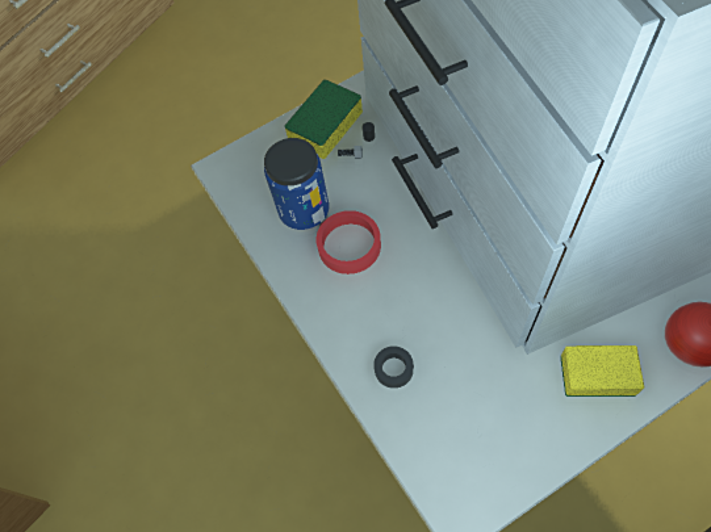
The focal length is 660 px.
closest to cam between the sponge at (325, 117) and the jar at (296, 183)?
the jar

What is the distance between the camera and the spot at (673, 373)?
84.5 cm

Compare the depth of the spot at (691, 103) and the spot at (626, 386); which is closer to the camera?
the spot at (691, 103)

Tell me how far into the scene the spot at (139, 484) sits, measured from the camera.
146.3 cm

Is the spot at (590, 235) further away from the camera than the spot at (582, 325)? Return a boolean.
false

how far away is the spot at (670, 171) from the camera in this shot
56.2 cm

